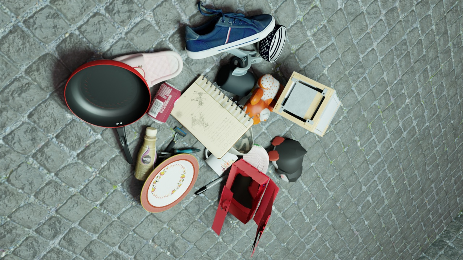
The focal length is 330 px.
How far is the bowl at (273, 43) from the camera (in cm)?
106.9
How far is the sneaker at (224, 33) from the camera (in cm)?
96.8
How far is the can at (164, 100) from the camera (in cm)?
98.2
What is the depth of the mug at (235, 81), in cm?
106.0
